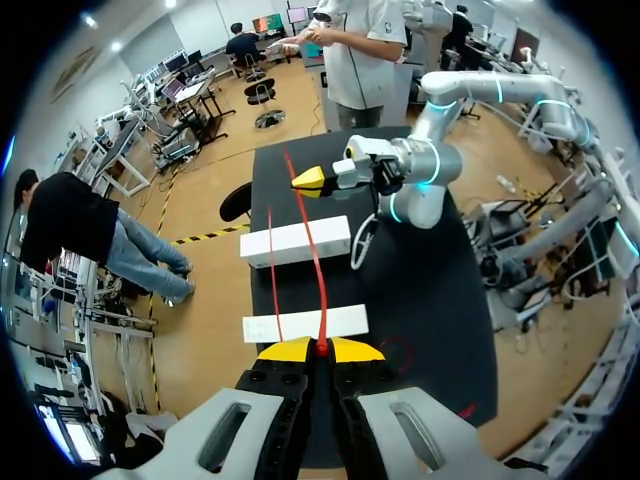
> Let me check the distance from the point at column 503, row 196 to the point at column 193, row 383. (in feet)
10.3
> Let me check the distance from the point at column 476, row 282 to the point at column 174, row 182. (in feet)
9.2
> Let me check the distance from the point at column 162, row 125 to the point at column 321, row 145. (in feet)
8.2
> What's the z-distance of the point at column 174, row 182 from the camera? (in feet)
6.4
> Give the depth of the point at column 162, row 125 relative to the camera. (in feet)
5.7
> In this image, which is closer: the point at column 198, row 346 or the point at column 321, row 145?
point at column 321, row 145
> Judging by depth only, is the point at column 193, row 383 nearer to the viewer than the point at column 476, row 282?
nope
> what is distance of the point at column 503, row 196 to the camera
(in feet)
4.7
